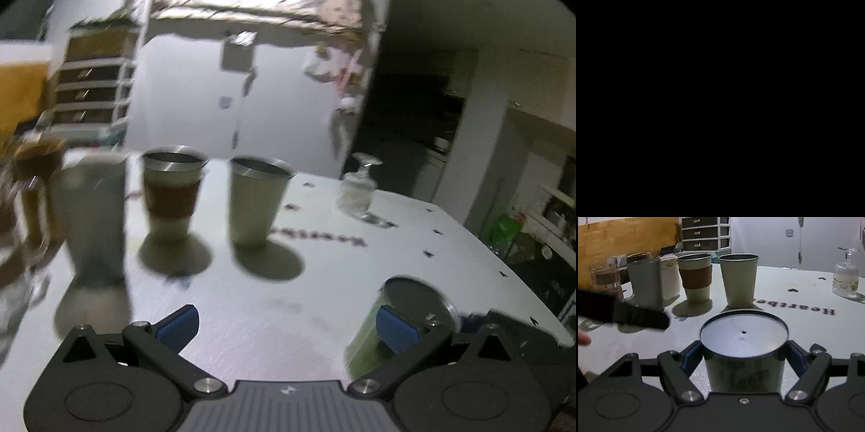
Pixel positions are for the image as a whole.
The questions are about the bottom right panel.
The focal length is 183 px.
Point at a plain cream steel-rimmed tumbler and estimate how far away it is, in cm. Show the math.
Location: (739, 280)
Edges: (723, 282), (756, 280)
Size in pixels = √((756 − 723)² + (282 − 280)²) = 33 px
True size ≈ 6.4 cm
Depth = focal length × true size ÷ size in pixels = 183 × 6.4 ÷ 33 = 35.5 cm
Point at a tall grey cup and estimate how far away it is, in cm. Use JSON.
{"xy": [646, 282], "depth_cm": 31.3}
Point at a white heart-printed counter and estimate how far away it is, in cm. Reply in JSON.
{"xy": [864, 324], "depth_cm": 28.2}
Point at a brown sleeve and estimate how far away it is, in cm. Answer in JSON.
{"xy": [695, 279], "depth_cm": 37.0}
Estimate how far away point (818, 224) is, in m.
1.081
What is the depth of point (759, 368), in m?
0.105
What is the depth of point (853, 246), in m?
1.025
